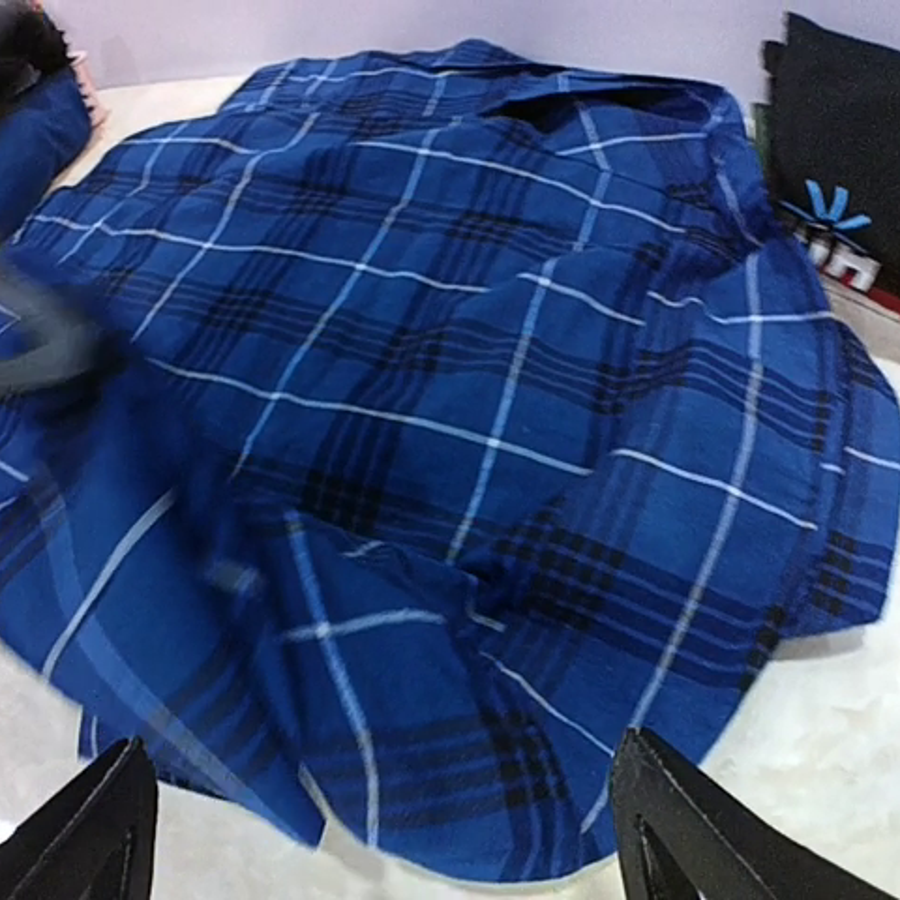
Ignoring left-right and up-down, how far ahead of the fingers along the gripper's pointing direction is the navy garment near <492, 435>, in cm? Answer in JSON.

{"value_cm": 21.4}

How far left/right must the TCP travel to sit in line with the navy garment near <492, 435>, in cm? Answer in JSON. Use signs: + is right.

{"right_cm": 5.5}

